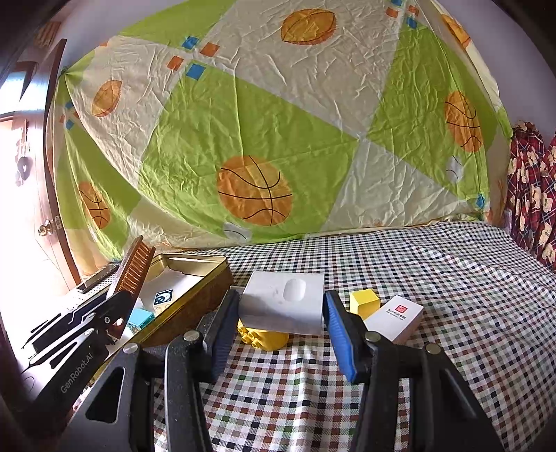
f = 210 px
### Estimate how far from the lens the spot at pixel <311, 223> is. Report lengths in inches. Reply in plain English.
From the lens, the spot at pixel <311, 223> is about 18.1in away.

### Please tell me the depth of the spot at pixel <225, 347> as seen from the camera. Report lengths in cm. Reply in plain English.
The spot at pixel <225, 347> sits 8.0cm from the camera.

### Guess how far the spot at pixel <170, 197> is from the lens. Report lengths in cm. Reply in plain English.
The estimated depth of the spot at pixel <170, 197> from the camera is 45.5cm.

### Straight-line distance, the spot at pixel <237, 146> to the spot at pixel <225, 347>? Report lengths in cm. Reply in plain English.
The spot at pixel <237, 146> and the spot at pixel <225, 347> sit about 40.1cm from each other.

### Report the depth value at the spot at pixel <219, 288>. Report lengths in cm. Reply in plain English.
The spot at pixel <219, 288> appears at a camera distance of 30.5cm.

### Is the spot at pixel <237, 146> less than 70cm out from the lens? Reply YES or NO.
YES

